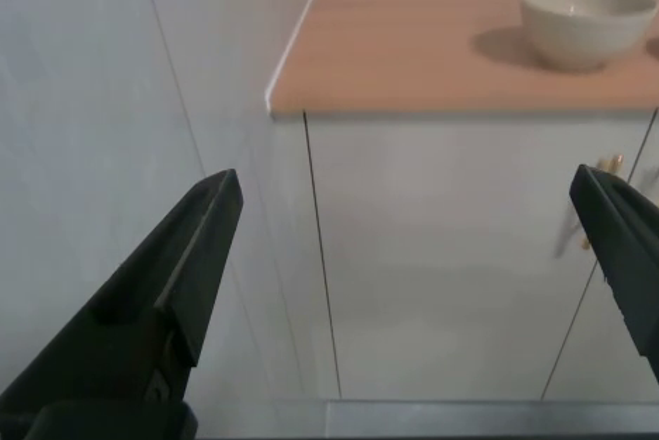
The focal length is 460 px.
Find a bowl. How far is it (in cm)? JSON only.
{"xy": [588, 24], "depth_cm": 45.2}
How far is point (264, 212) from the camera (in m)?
0.432
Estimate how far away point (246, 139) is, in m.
0.370
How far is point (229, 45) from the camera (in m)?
0.327
